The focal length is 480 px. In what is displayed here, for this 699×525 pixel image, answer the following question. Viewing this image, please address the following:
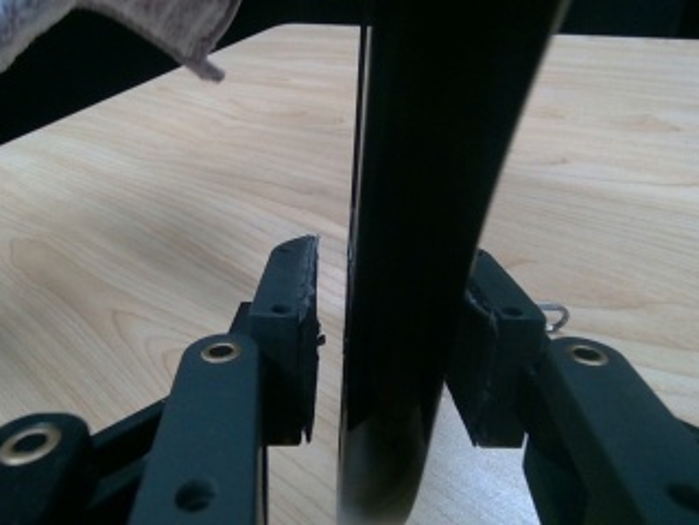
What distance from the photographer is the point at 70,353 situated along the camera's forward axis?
211mm

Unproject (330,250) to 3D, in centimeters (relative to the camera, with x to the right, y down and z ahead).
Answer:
(-1.0, -0.6, 24.4)

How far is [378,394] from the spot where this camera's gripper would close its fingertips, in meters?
0.044

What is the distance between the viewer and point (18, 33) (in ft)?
0.460

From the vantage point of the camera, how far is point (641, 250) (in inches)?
8.44

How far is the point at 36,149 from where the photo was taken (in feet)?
1.370

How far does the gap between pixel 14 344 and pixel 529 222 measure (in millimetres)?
259

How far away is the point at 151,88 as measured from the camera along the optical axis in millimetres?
506

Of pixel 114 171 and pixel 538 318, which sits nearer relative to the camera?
pixel 538 318

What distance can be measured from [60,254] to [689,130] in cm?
38.5

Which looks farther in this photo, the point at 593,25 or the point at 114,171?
the point at 593,25

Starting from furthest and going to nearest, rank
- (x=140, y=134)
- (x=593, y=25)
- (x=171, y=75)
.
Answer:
(x=593, y=25) → (x=171, y=75) → (x=140, y=134)

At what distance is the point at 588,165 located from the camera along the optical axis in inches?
10.78

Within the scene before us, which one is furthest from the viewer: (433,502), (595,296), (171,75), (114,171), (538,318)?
(171,75)

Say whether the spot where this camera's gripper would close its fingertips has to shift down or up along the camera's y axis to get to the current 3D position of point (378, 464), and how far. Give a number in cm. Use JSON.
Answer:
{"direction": "down", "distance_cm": 2.7}

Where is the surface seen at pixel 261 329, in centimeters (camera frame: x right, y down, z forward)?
(-1.4, 1.0, 7.3)

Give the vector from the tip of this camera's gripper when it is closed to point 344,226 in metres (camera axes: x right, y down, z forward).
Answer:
(-0.009, -0.026, 0.147)

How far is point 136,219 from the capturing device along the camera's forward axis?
0.971 feet

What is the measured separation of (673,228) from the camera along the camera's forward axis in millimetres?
223

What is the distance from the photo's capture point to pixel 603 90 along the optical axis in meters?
0.347

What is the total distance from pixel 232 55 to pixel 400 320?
58.1cm

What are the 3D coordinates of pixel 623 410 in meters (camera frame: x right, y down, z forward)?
(0.034, 0.018, 0.060)

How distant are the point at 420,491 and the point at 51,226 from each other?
0.285 metres

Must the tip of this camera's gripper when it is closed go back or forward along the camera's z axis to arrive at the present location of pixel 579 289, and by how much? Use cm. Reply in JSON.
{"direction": "forward", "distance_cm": 8.8}

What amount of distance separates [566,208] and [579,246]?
0.102 ft

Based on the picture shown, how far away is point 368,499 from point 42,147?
0.459 meters
